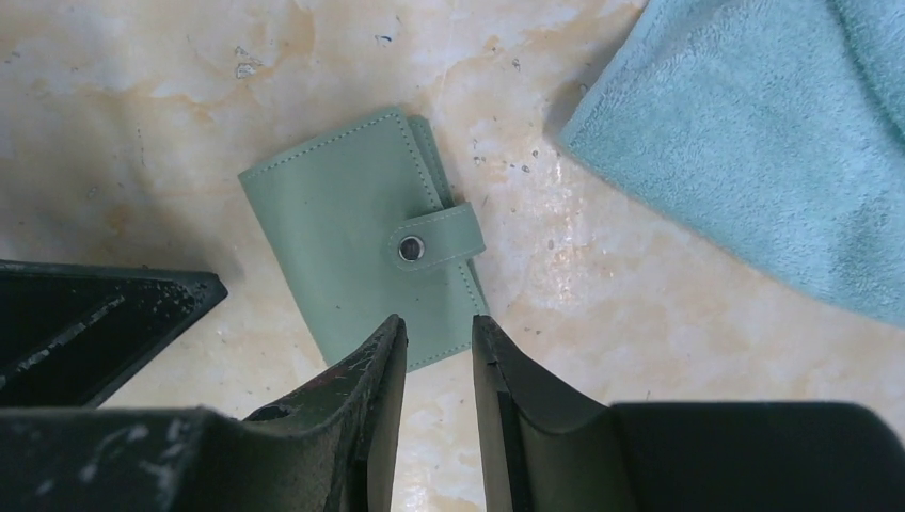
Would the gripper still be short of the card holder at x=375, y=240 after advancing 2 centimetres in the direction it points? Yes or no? yes
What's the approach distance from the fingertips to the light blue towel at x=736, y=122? 7.7 centimetres
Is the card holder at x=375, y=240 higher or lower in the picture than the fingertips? higher
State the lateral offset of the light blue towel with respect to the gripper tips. right: 11.6 centimetres
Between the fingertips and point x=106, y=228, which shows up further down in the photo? the fingertips
